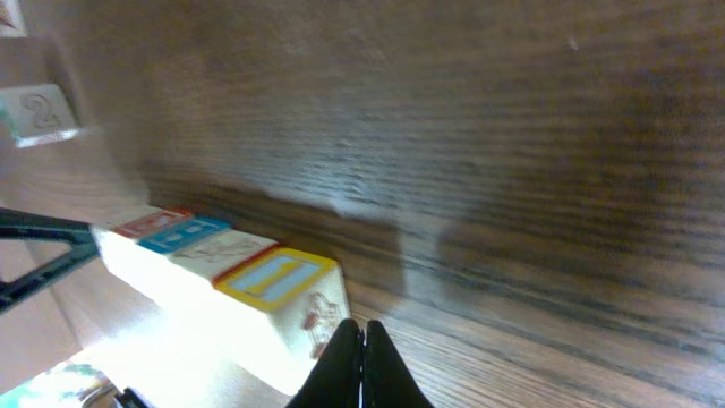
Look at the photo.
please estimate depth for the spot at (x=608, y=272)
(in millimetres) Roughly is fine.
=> 69 mm
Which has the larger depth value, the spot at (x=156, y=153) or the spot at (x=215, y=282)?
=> the spot at (x=156, y=153)
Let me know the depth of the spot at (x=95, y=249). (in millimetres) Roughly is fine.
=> 200 mm
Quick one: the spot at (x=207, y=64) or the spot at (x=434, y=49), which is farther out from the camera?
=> the spot at (x=207, y=64)
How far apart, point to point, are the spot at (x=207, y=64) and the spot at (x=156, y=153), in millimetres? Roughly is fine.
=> 74 mm
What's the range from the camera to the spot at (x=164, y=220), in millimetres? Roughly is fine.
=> 168 mm
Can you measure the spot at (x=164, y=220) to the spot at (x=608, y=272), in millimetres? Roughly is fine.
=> 168 mm
